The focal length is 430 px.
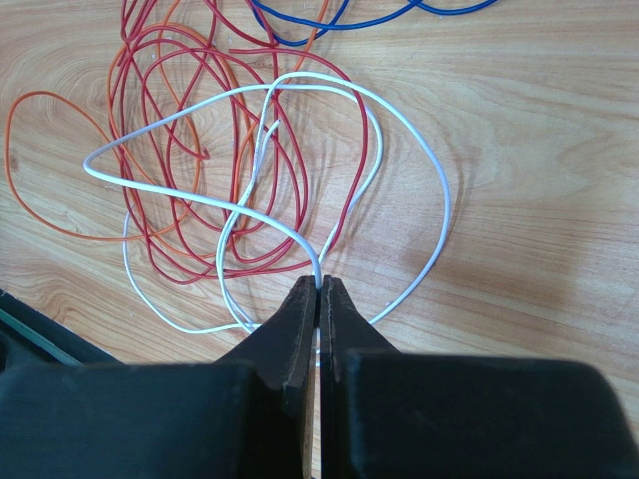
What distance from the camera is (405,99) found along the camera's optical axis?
17.7 cm

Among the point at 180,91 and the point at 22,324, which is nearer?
the point at 180,91

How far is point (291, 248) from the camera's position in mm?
214

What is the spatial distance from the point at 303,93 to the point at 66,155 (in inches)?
8.05

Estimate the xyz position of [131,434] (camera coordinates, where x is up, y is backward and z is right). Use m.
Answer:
(-0.014, -0.031, -0.014)

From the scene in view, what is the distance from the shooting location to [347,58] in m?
0.188

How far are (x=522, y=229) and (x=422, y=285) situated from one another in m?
0.045

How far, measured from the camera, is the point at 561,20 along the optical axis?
0.480 ft

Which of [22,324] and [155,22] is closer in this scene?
[155,22]

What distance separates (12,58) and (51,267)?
6.55 inches

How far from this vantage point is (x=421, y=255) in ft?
0.590

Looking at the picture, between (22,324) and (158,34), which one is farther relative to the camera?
(22,324)

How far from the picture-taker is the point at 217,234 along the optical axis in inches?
9.37

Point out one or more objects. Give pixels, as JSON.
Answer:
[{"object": "white cable", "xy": [315, 269]}]

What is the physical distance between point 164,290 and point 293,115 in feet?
0.453

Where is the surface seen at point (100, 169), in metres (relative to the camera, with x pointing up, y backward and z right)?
(0.047, -0.287, -0.148)

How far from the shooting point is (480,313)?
17.0 cm

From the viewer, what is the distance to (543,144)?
15.3 centimetres
